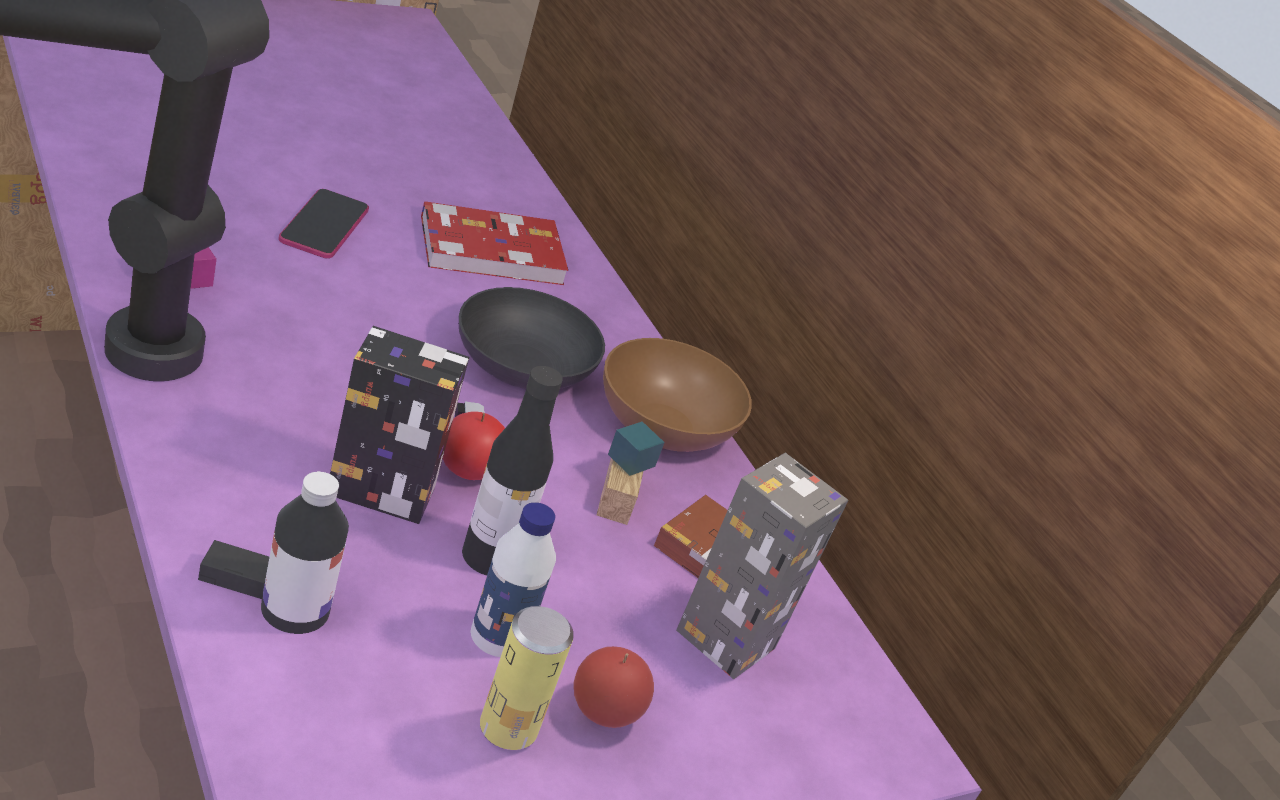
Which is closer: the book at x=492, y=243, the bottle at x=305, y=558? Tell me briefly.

the bottle

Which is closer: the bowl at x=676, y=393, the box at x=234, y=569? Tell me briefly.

the box

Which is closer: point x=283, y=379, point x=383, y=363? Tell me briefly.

point x=383, y=363

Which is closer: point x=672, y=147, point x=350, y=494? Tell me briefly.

point x=350, y=494

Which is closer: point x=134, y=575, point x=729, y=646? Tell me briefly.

point x=729, y=646

